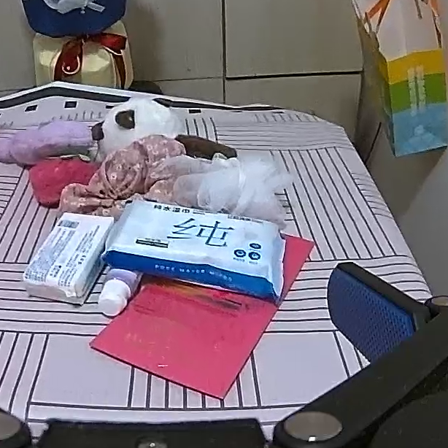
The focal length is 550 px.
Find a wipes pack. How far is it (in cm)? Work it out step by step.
Location: (217, 251)
Edge pixels: (113, 228), (283, 264)
Apparent size = √((283 − 113)² + (264 − 228)²) = 174 px
Physical size ≈ 12.1 cm
Distance = focal length × physical size / apparent size = 550 × 12.1 / 174 = 38.2 cm
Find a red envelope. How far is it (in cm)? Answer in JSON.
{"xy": [192, 336], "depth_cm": 32.2}
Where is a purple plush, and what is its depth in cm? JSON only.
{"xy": [55, 138], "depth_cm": 48.4}
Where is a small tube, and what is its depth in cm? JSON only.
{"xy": [120, 287], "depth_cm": 35.1}
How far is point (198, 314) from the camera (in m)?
0.341
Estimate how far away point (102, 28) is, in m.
0.997
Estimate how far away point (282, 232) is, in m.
0.434
